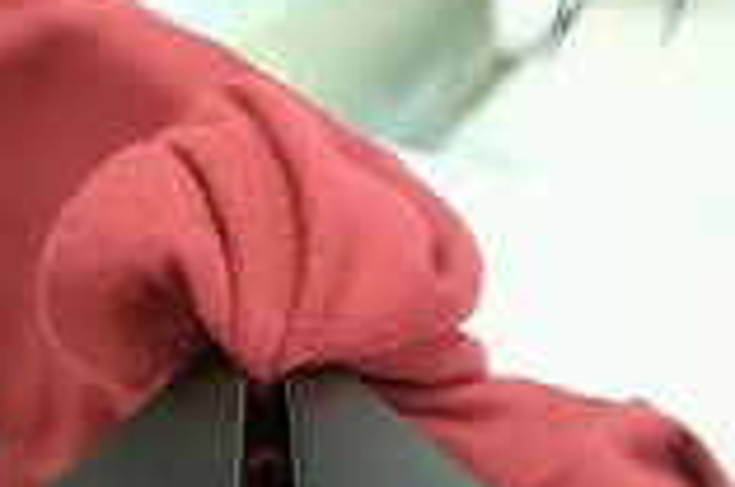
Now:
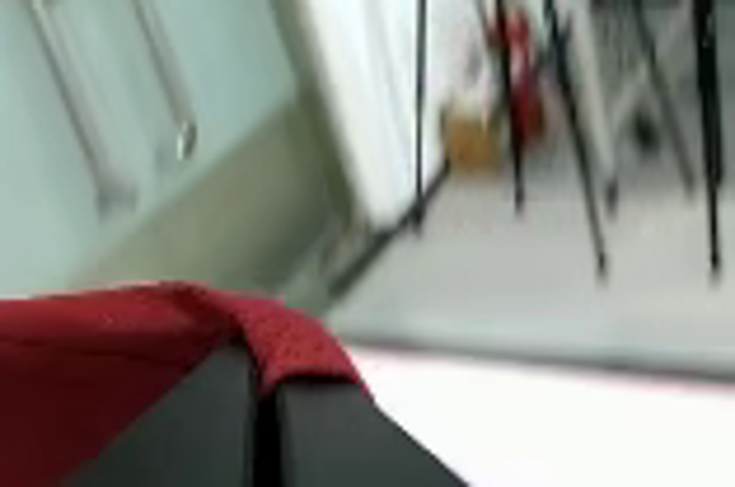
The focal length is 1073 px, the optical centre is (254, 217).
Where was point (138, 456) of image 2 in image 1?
on the gripper
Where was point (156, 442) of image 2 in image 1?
on the gripper
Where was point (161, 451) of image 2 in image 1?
on the gripper
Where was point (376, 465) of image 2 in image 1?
on the gripper
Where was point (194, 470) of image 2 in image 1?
on the gripper
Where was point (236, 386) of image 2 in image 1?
on the gripper
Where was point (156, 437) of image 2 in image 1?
on the gripper
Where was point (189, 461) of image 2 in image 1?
on the gripper
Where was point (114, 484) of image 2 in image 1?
on the gripper
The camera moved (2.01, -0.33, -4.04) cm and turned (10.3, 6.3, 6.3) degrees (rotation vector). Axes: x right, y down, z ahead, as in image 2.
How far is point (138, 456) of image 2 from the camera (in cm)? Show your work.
In image 1: it moves with the camera, so can't triangulate
Depth ≈ 11.8 cm
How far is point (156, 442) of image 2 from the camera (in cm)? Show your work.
In image 1: it moves with the camera, so can't triangulate
Depth ≈ 12.2 cm
